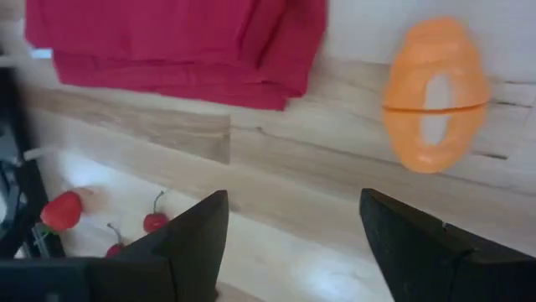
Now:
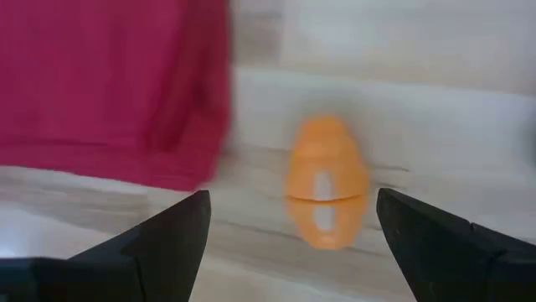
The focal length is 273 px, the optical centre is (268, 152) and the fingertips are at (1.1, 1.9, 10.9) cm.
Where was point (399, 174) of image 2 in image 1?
[530, 90]
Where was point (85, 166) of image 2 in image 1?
[169, 86]
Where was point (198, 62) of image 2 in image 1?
out of view
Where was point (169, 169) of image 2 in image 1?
[259, 86]
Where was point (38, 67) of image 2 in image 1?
out of view
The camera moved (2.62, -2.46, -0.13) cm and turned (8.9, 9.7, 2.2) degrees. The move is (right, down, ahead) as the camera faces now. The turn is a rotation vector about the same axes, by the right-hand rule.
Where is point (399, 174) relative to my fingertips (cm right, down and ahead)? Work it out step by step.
In image 1: (530, 90)
Lens distortion: small
Without the rotation = (530, 90) rotated by (-8.9, -9.7, -2.2) degrees = (447, 131)
Disparity in x = 447 - 399 = 48 px
Pixels from centre = 447 - 268 = 179 px
Depth = (focal length · move right - pixels from centre · move ahead) / disparity = (273 · 2.62 - 179 · (-0.13)) / 48 = (715.26 - (-23.27)) / 48 = 738.53 / 48 = 15.4 cm
Right of the camera = (x - centre x) · depth / focal length = (399 - 268) · 15.4 / 273 = 7.4 cm
Down from the camera = (y - centre y) · depth / focal length = (174 - 152) · 15.4 / 273 = 1.2 cm
From the fingertips = (right, down, depth) - fingertips = (7.4, 1.2, 15.4) - (1.1, 1.9, 10.9) = (6.3, -0.7, 4.5) cm
Between the fingers? no
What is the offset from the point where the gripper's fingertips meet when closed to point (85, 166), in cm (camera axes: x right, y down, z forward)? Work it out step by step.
In image 1: (169, 86)
Lens distortion: small
Without the rotation = (169, 86) rotated by (-8.9, -9.7, -2.2) degrees = (114, 131)
Disparity in y = 131 - 166 = -35 px
Pixels from centre = 131 - 152 = -21 px
Depth = (focal length · move down - pixels from centre · move ahead) / disparity = (273 · (-2.46) - (-21) · (-0.13)) / (-35) = (-671.58 - 2.73) / (-35) = -674.31 / (-35) = 19.3 cm
Right of the camera ≈ -13.1 cm
Down from the camera ≈ 1.0 cm
From the fingertips = (right, down, depth) - fingertips = (-13.1, 1.0, 19.3) - (1.1, 1.9, 10.9) = (-14.2, -0.9, 8.4) cm
Between the fingers? no
